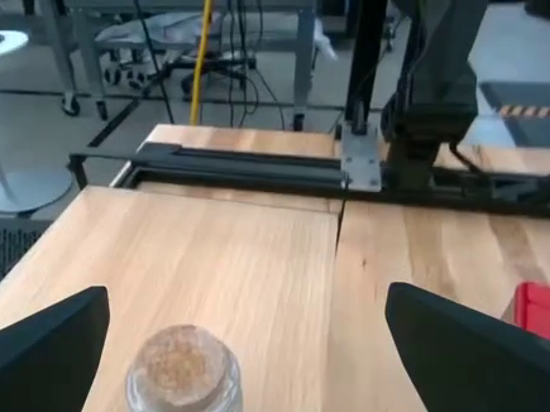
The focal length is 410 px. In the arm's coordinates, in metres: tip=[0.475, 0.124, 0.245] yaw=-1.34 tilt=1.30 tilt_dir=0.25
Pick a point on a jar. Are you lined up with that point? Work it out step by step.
Jar: at (182, 387)
Spot straight below the gripper: below the picture
Gap right in the picture ~ -0.023 m
Gap up in the picture ~ -0.004 m
Picture right, in the arm's axes = (cos(yaw), sin(yaw)) = (cos(-1.34), sin(-1.34)) = (0.229, -0.973)
Picture up, in the arm's axes = (-sin(yaw), cos(yaw)) = (0.973, 0.229)
Move = gap right * picture right + gap up * picture up = -0.023 * (0.229, -0.973) + (-0.004) * (0.973, 0.229) = (-0.009, 0.021) m
New position = tip + move = (0.475, 0.124) + (-0.009, 0.021) = (0.466, 0.145) m
Distance to move = sqrt((-0.009)**2 + 0.021**2) = 0.023 m
Lined up (within 0.02 m)? 0.023 >= 0.02, so no
